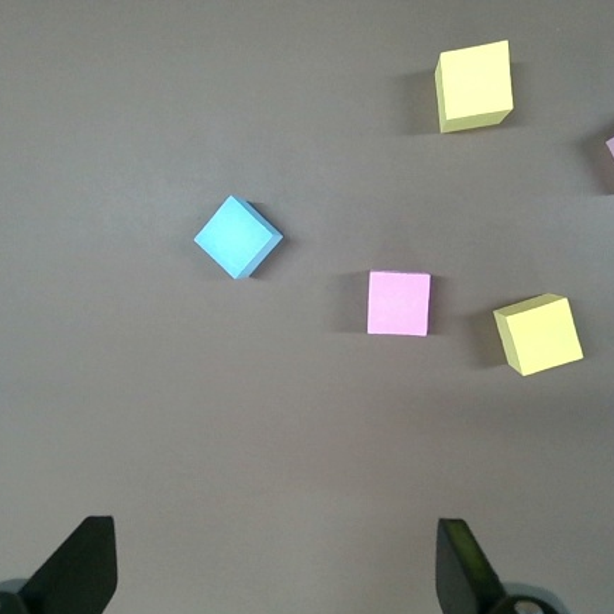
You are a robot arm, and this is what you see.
Is pulling the light blue block at [238, 238] to the right in the photo a way to move it away from the yellow block at [472, 76]?
no
A curtain is raised over the photo from its bottom edge. Which of the yellow block at [472, 76] or the light blue block at [238, 238] gets covered first?
the light blue block
Asked to hand over the left-hand one of the two as seen in the picture, which would you give, the light blue block at [238, 238] or the yellow block at [472, 76]?
the light blue block
Were the photo printed and hung upside down on a wall, which of the pink block at [397, 295] or the yellow block at [472, 76] would be seen nearer the floor?
the yellow block
